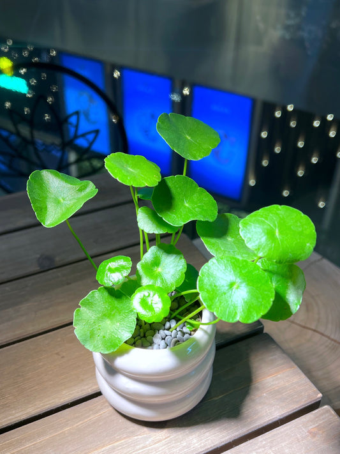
How far away from the viewer does the potted plant located at (168, 287) sit?
A: 51cm
B: 36cm
C: 25cm
A: 51cm

Camera-to-white ceramic pot located at (158, 376) range?
A: 24cm
B: 51cm
B: 51cm

i need the depth for the round green leaf located at (235, 289)
A: 23cm
B: 48cm
B: 48cm

Could you estimate how much farther the surface at (71, 299) is from the camera than the surface at (164, 265)?
A: 29cm
B: 9cm
C: 16cm
C: 16cm

Depth check: which is nearer the camera, the surface at (298, 289) or the surface at (37, 271)?
A: the surface at (298, 289)
B: the surface at (37, 271)
A: the surface at (298, 289)

